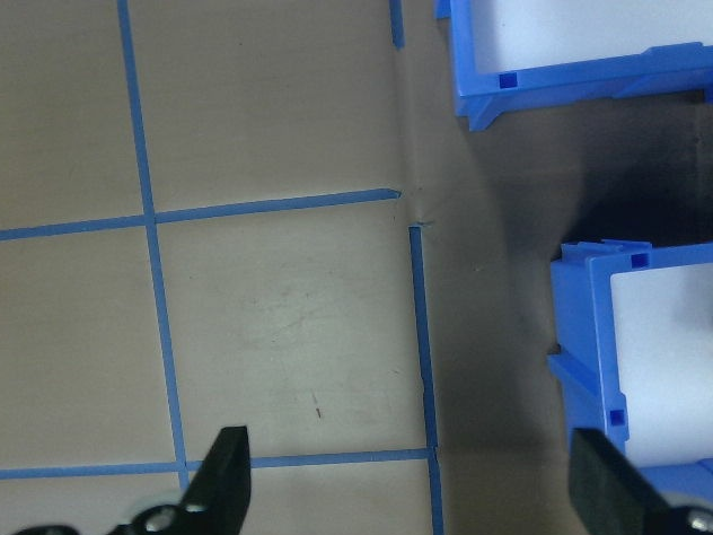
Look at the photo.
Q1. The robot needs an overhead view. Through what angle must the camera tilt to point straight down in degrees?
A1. 8 degrees

